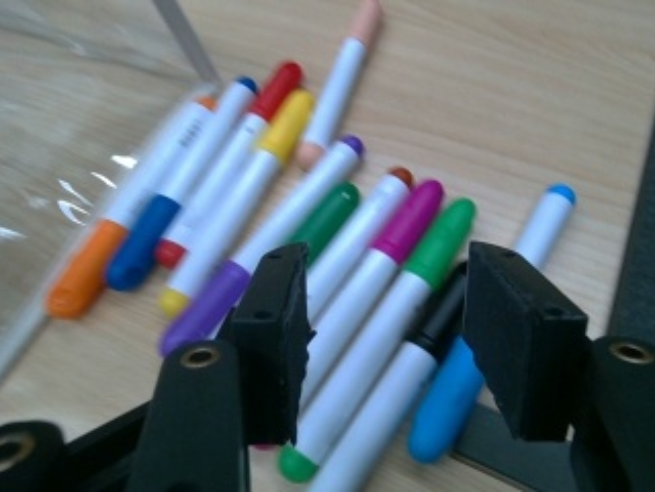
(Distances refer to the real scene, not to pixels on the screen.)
Determine the distance from pixel <119, 183> to pixel <162, 201>.
4.4 centimetres

Pixel <522, 232> is how far from the camera?
19.7 centimetres

Which of pixel <295, 226> and pixel <527, 99> is at the front, depth-wise?
pixel <295, 226>

What distance separates pixel <351, 331> from the camera?
17.9 centimetres

How far is pixel <119, 183> from me, looking through this camera?
24.2 centimetres

Pixel <373, 460> nearer to the lens than pixel <162, 201>?
yes

